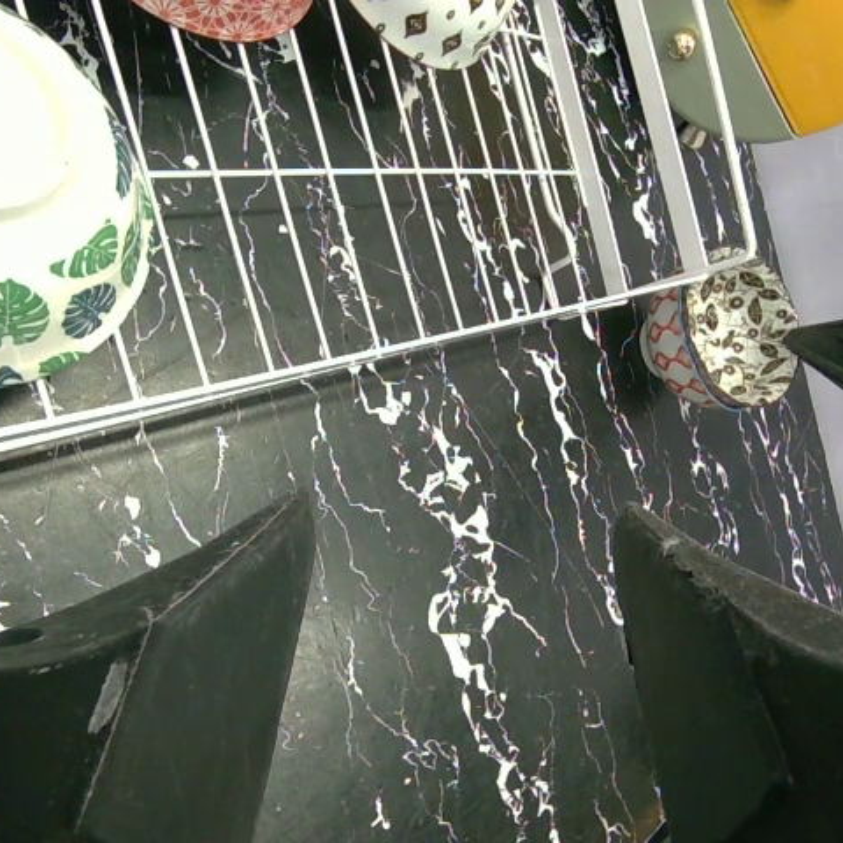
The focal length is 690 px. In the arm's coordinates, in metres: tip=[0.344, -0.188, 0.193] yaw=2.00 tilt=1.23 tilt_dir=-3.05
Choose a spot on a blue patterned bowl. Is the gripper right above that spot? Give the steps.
Blue patterned bowl: pixel (34, 197)
Going straight down, the gripper lands at: (168, 543)
Gap right in the picture ≈ -0.076 m
Gap up in the picture ≈ 0.079 m
Picture right, in the arm's axes = (cos(yaw), sin(yaw)) = (cos(2.00), sin(2.00)) = (-0.416, 0.909)
Picture up, in the arm's axes = (-sin(yaw), cos(yaw)) = (-0.909, -0.416)
Move = gap right × picture right + gap up × picture up = -0.076 × (-0.416, 0.909) + 0.079 × (-0.909, -0.416) = (-0.040, -0.102) m
New position = tip + move = (0.344, -0.188) + (-0.040, -0.102) = (0.304, -0.290) m
Distance to move = √((-0.040)² + (-0.102)²) = 0.110 m
Lined up (within 0.02 m)? 0.110 ≥ 0.02, so no
